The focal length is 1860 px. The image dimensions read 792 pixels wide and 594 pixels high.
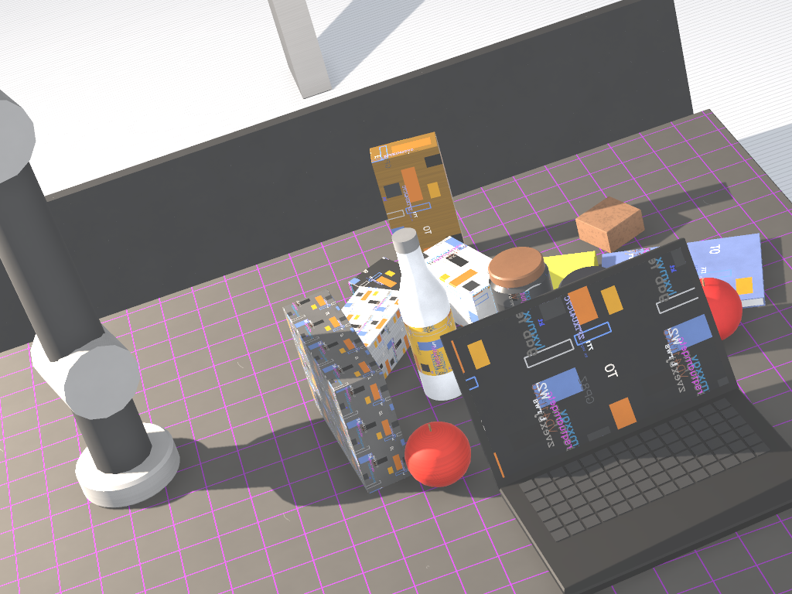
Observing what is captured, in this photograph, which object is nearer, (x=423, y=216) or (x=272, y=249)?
(x=423, y=216)

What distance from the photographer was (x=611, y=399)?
2143mm

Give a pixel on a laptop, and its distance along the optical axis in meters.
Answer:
(619, 421), 2.146 meters

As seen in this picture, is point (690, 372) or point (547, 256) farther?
point (547, 256)

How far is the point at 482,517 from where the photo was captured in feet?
6.932

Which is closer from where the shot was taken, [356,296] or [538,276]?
[538,276]

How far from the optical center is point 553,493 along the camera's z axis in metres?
2.097

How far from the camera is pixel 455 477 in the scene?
2144mm

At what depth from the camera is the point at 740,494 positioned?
2.023 meters

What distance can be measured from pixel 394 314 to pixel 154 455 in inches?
13.84

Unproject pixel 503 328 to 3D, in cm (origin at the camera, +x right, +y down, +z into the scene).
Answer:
(12.3, 3.6, 211.6)

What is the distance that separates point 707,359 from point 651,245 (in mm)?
337

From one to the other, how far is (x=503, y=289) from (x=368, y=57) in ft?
8.749

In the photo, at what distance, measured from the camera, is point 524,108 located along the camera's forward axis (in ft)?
9.107

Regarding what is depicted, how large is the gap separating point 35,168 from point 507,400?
2923 millimetres

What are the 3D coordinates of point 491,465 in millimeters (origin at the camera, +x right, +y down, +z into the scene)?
(109, 192, 2124)

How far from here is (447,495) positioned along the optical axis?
84.94 inches

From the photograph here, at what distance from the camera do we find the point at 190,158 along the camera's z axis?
2.687m
